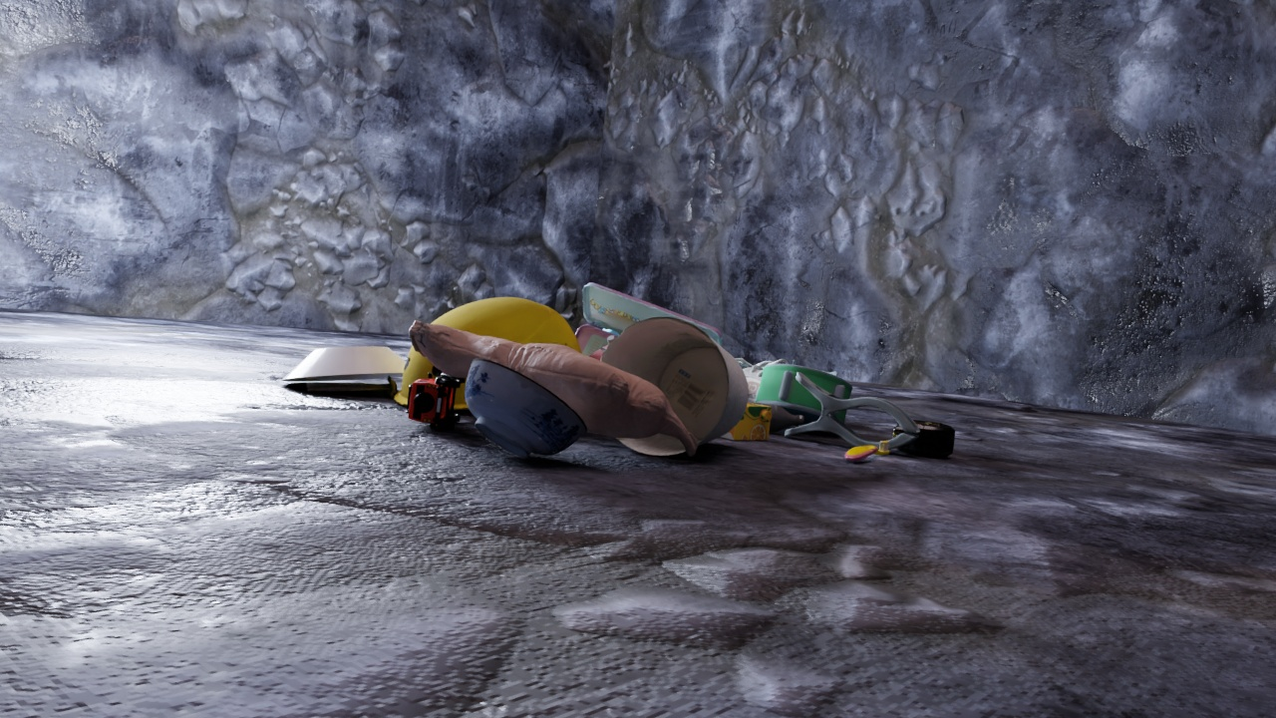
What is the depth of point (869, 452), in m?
1.001
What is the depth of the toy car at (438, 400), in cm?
92.6
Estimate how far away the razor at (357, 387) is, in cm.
112.2
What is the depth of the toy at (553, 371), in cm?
85.5
